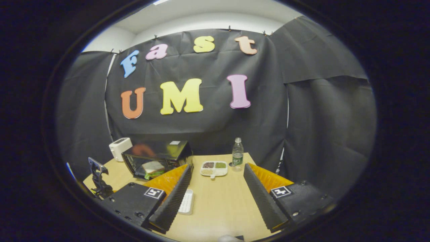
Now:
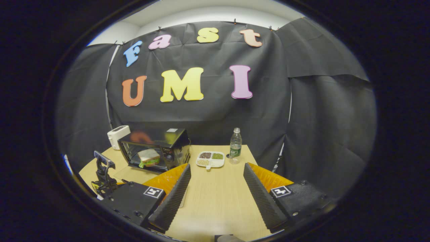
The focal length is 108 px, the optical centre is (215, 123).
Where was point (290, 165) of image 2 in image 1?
[291, 168]
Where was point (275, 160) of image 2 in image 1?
[277, 165]
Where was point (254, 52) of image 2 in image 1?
[250, 60]
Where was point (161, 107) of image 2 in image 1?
[162, 119]
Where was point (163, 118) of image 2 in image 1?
[164, 130]
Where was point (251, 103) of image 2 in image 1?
[249, 111]
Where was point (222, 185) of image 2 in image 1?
[228, 192]
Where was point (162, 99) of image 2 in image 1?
[162, 112]
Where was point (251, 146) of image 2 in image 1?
[252, 153]
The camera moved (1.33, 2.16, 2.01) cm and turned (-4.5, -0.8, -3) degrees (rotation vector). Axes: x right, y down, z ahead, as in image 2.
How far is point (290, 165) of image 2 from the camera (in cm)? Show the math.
In image 1: (291, 168)
Lens distortion: too large to triangulate
Estimated depth ≈ 69.4 cm
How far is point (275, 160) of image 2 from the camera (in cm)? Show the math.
In image 1: (277, 165)
Lens distortion: too large to triangulate
Estimated depth ≈ 89.8 cm
